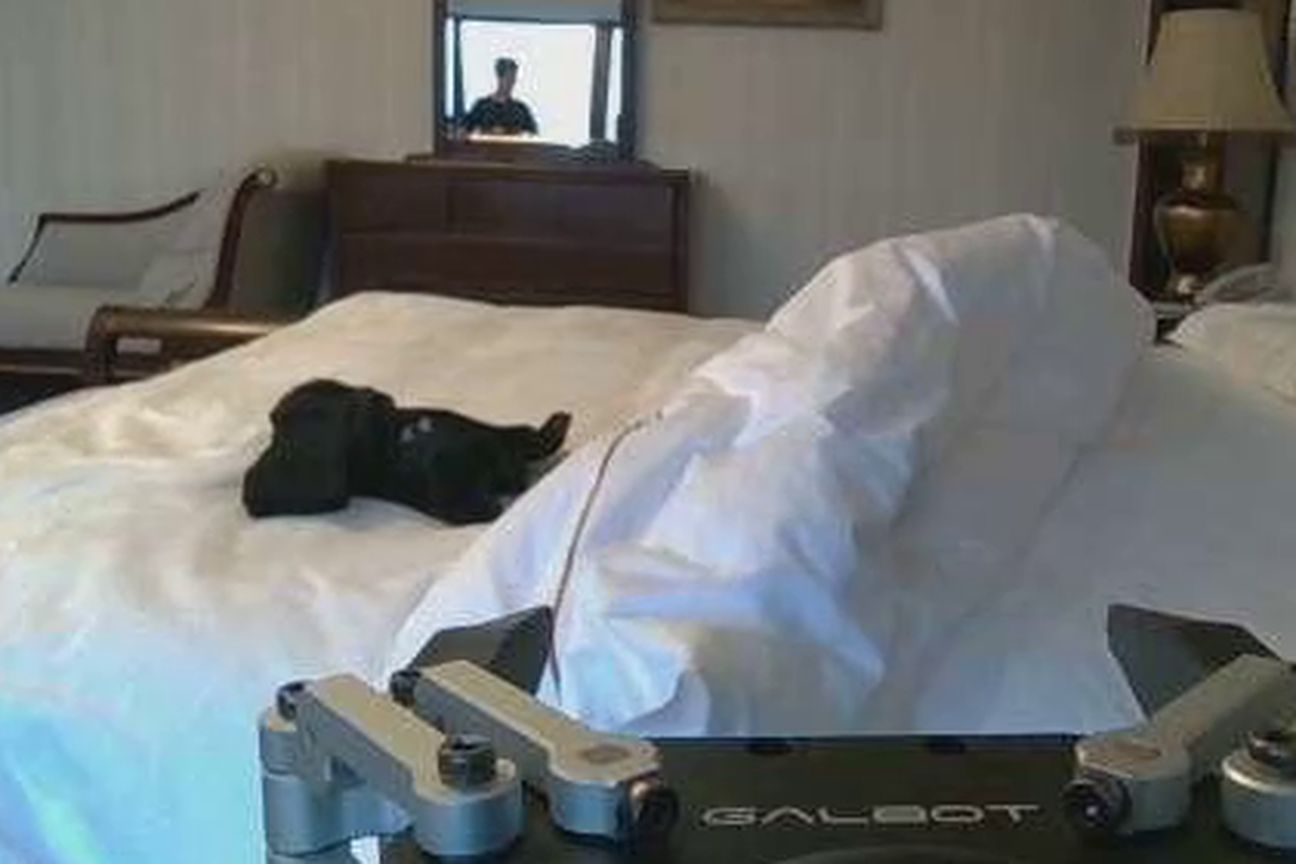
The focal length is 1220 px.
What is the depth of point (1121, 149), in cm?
431.4
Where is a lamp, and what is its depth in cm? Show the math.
Location: (1211, 87)
Opposite edges: (1168, 12), (1237, 230)
Apparent span = sqrt((1237 - 1168)^2 + (230 - 12)^2) = 229 px
Real span ≈ 56.6 cm
Distance = focal length * real span / apparent span = 1220 * 56.6 / 229 = 301.5 cm
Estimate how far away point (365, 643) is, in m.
0.82
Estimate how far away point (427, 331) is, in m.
1.97
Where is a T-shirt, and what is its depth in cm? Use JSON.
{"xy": [492, 112], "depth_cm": 427.7}
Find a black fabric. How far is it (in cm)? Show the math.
Location: (347, 442)
Opposite edges: (270, 448), (548, 457)
Apparent span = sqrt((548 - 270)^2 + (457 - 448)^2) = 278 px
Real span ≈ 25.8 cm
Distance = focal length * real span / apparent span = 1220 * 25.8 / 278 = 113.2 cm
